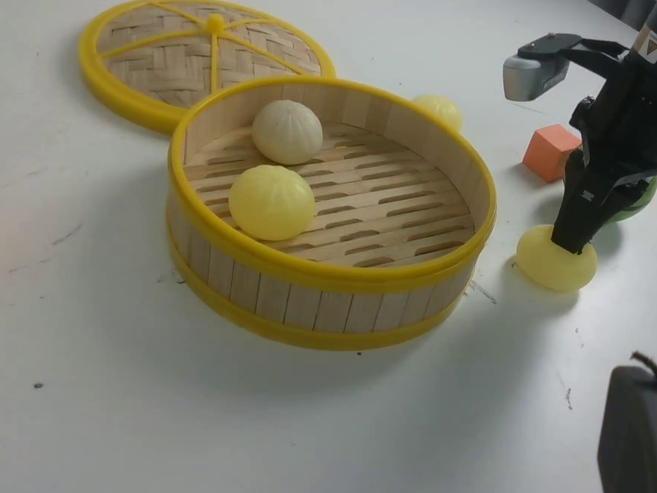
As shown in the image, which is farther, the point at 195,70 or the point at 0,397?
the point at 195,70

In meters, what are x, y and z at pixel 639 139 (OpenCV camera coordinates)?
(0.190, -0.065, 0.398)

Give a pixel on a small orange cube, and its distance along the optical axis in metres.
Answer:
[549,153], 0.610 metres

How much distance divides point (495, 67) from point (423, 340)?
47.8 cm

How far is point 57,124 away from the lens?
1.827ft

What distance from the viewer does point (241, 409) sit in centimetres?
38.8

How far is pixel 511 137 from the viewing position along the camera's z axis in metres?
0.688

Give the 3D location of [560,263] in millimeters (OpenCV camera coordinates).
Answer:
(168, 12, 477)

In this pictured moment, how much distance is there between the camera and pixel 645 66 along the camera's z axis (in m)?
0.383

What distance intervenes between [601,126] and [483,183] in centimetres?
9.9

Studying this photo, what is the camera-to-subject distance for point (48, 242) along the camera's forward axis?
460mm

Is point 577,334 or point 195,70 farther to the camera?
point 195,70

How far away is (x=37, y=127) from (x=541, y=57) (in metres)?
0.384

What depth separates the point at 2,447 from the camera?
35.0 cm

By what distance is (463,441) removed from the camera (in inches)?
15.59

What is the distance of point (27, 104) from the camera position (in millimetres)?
571

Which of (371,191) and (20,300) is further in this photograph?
(371,191)

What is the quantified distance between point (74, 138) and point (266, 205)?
0.202 metres
